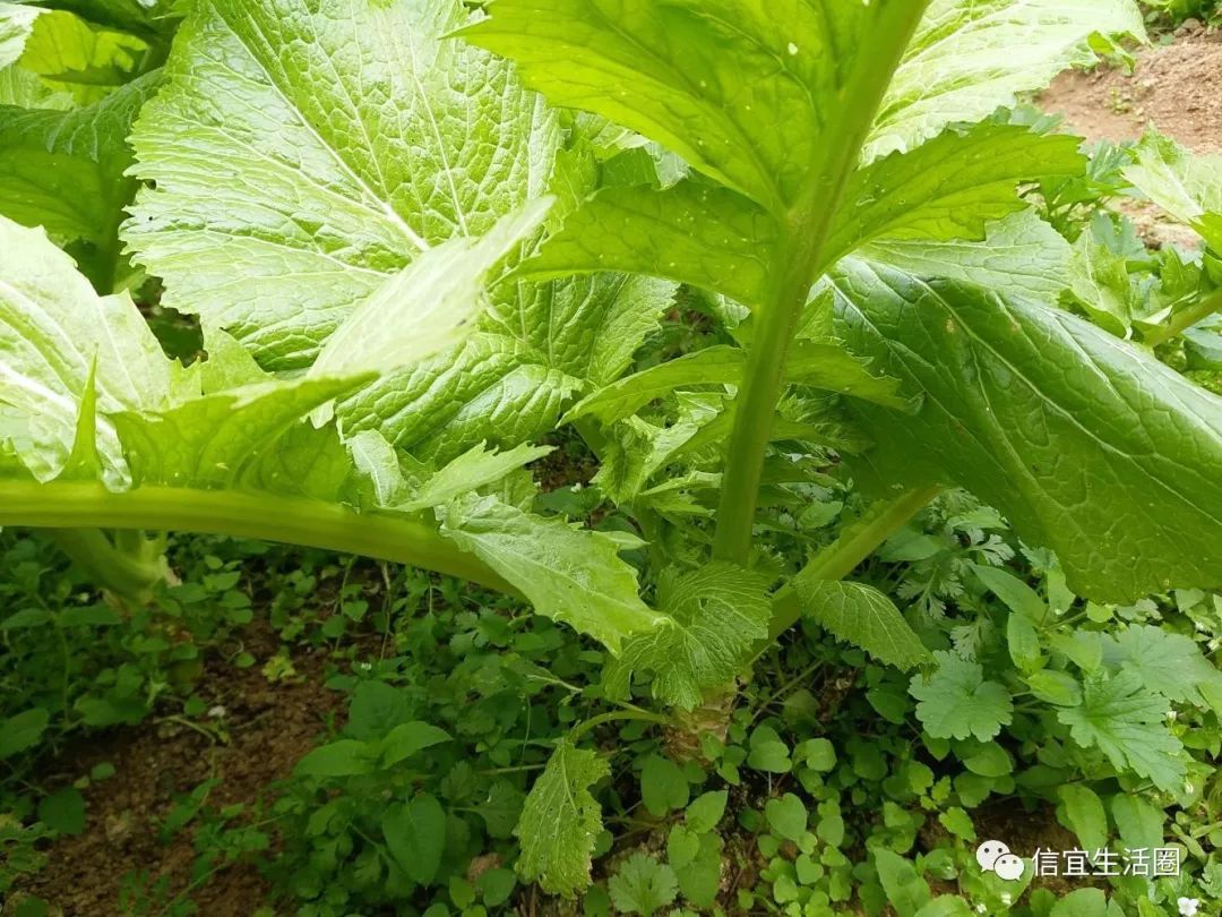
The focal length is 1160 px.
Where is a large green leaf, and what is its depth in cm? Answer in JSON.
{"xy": [863, 217], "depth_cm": 49.4}
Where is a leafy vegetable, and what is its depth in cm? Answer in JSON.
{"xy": [561, 821], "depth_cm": 60.8}
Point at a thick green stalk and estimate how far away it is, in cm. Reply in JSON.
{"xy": [802, 270], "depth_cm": 50.3}
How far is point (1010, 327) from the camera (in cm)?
55.3
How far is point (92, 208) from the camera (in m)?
0.747
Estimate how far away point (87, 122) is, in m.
0.701
